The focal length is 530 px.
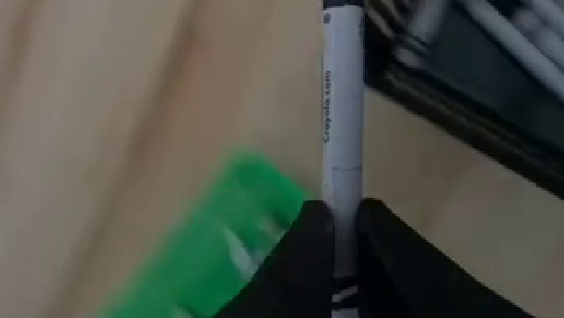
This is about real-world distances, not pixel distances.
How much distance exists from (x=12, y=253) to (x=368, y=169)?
0.18 metres

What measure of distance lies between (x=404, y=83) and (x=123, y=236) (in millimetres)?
152

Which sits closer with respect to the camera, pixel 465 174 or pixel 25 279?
pixel 465 174

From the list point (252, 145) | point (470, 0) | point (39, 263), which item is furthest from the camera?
point (39, 263)

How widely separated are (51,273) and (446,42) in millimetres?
216

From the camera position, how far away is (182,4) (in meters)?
0.24

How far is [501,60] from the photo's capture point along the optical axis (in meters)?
0.20

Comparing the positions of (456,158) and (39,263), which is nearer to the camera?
(456,158)

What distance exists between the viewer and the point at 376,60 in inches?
7.17

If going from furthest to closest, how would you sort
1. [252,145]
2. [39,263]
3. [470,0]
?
[39,263] > [252,145] > [470,0]

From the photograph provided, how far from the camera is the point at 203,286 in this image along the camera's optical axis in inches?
9.82

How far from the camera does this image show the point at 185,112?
241mm

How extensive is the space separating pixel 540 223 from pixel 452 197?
0.119ft

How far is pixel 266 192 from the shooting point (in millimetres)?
237

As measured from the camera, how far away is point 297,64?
0.23 metres

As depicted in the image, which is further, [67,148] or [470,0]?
[67,148]

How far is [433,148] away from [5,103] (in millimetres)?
205

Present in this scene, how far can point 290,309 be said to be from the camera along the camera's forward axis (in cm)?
6.3

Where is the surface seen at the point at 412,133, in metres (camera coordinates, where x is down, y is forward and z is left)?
(-0.011, 0.220, -0.055)

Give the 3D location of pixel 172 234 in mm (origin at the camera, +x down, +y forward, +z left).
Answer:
(35, 250, 51)

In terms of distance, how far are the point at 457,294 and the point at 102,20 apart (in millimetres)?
222

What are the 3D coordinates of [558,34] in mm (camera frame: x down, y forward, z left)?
(-48, 197, -107)

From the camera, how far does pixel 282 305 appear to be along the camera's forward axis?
64 millimetres
